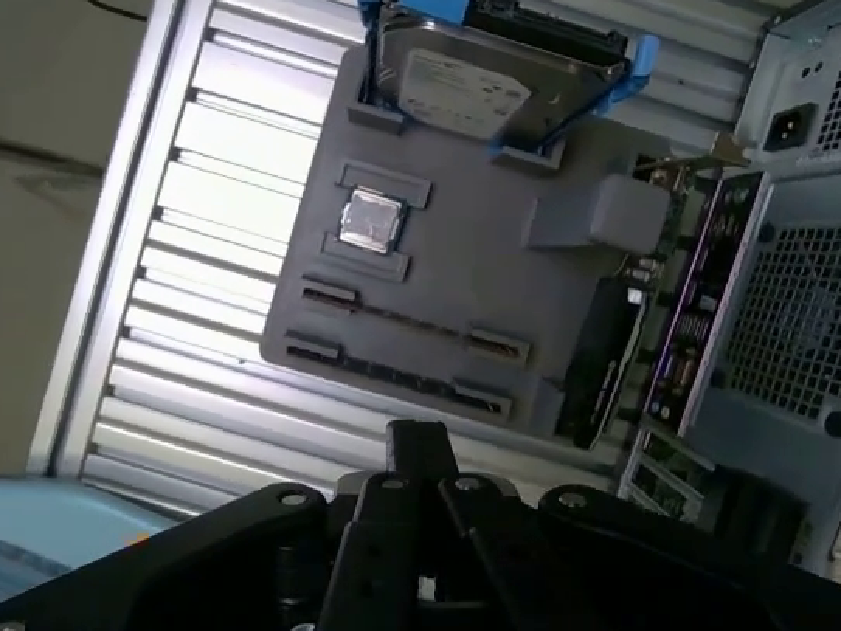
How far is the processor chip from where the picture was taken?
Approx. 14.7 in
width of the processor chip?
Approx. 1.5 in
